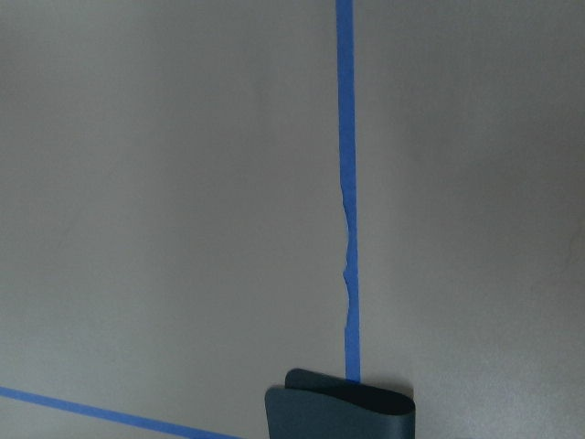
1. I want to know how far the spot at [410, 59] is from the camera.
Roughly 219 mm.
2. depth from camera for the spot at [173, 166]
Roughly 277 mm.
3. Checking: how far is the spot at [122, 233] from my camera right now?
Roughly 302 mm.
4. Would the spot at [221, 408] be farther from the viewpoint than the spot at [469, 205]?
Yes.
